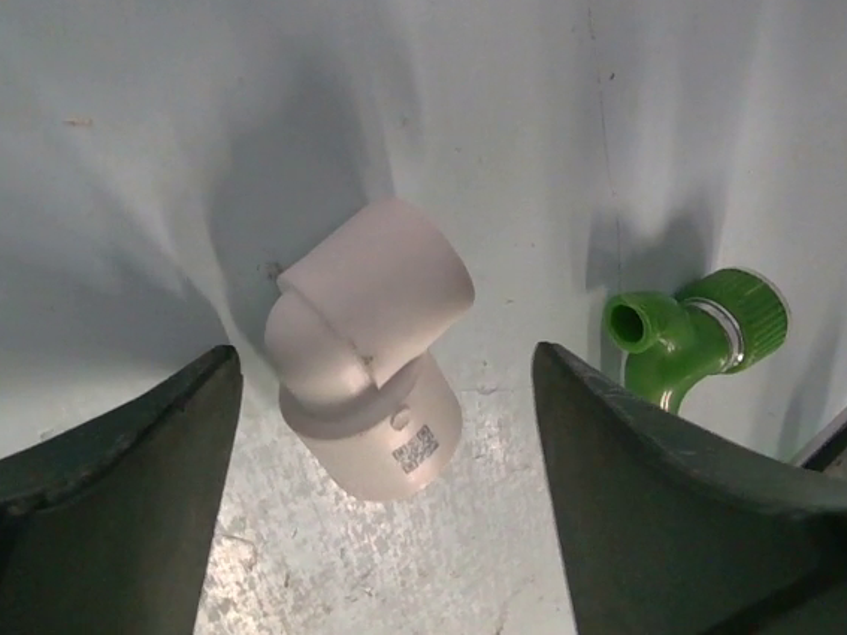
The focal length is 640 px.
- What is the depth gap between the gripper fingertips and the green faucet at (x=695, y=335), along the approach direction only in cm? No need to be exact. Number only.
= 5
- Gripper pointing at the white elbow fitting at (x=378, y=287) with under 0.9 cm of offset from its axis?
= No.
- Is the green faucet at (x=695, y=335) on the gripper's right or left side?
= right
